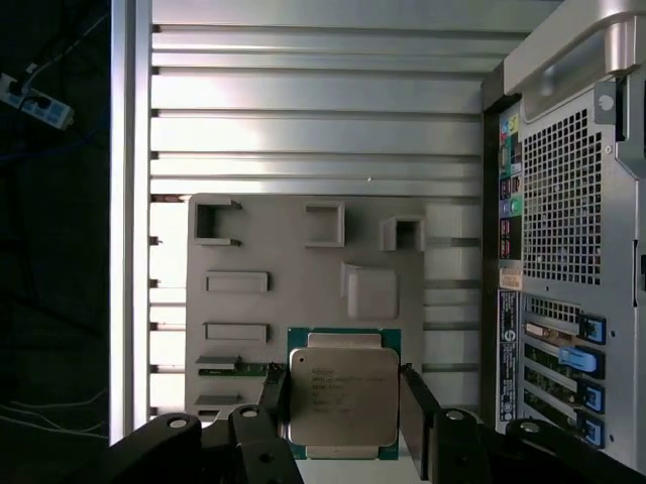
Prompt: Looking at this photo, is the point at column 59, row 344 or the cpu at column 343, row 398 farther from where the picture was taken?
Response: The point at column 59, row 344.

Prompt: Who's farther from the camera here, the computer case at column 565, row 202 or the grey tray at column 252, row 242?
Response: The grey tray.

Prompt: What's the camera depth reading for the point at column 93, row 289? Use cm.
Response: Roughly 118.2 centimeters.

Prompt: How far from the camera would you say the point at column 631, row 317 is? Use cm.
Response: Roughly 21.1 centimeters.

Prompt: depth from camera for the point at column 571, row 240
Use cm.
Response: Roughly 26.3 centimeters.

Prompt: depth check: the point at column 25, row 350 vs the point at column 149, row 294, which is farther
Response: The point at column 25, row 350.

